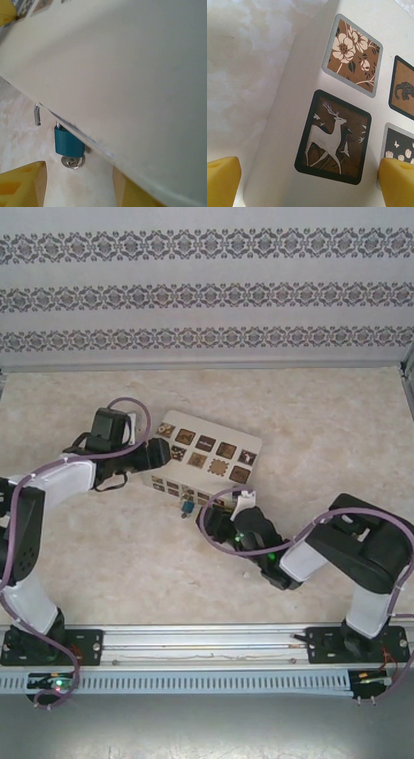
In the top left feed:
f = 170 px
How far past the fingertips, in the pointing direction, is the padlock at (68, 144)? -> approximately 3.4 centimeters
